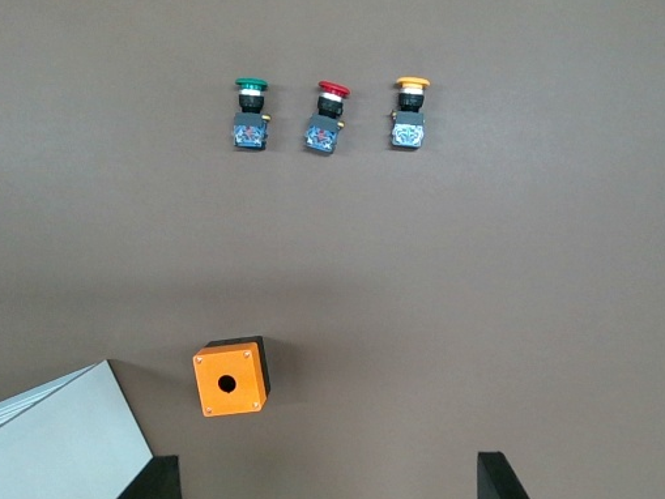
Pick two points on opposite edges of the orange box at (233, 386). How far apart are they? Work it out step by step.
Physical size ≈ 8.9 cm
Opposite edges: (226, 340), (237, 413)
Size in the image = √((237 − 226)² + (413 − 340)²) = 74 px
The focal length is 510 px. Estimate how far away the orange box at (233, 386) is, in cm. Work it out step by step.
Distance = focal length × physical size / size in the image = 510 × 8.9 / 74 = 61.3 cm
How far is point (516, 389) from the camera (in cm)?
66.3
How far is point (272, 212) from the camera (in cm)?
63.3
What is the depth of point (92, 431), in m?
0.581
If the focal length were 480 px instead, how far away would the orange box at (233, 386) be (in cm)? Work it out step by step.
Distance = focal length × physical size / size in the image = 480 × 8.9 / 74 = 57.7 cm
